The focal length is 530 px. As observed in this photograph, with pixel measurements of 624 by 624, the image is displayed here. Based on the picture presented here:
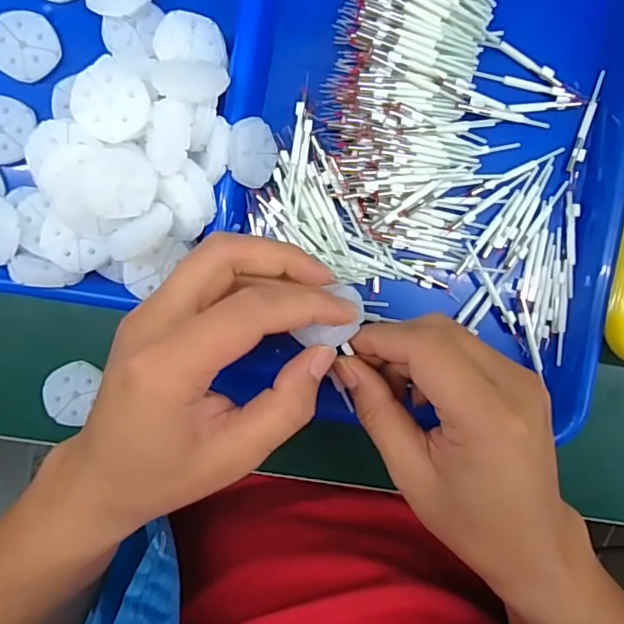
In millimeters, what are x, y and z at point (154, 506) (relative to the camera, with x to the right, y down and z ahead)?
(-70, 87, 249)

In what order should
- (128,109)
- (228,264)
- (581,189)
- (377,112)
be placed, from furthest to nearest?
(581,189) > (377,112) > (128,109) > (228,264)

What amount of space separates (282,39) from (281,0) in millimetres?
22

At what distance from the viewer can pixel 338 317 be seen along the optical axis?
0.788 ft

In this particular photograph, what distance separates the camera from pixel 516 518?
235 millimetres

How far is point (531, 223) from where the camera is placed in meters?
0.337

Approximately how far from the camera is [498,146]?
1.085 ft

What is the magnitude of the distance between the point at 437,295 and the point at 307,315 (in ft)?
0.450

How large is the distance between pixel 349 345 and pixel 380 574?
0.205 m

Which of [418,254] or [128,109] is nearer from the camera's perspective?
[128,109]

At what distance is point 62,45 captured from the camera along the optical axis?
1.049 ft

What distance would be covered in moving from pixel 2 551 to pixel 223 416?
150 mm

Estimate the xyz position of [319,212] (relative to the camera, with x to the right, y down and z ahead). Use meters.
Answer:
(0.005, -0.061, 0.320)

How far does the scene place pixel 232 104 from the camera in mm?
302

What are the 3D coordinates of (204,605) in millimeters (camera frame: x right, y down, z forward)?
(-70, 195, 371)

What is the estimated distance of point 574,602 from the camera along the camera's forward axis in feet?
0.870

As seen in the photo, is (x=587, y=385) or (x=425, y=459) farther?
(x=587, y=385)

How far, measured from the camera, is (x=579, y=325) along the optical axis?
331 millimetres

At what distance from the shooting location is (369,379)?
26.8 centimetres

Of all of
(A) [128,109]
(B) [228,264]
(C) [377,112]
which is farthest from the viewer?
(C) [377,112]

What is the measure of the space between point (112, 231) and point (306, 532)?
0.268 m

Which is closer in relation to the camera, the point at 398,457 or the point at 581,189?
the point at 398,457

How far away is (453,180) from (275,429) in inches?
7.10
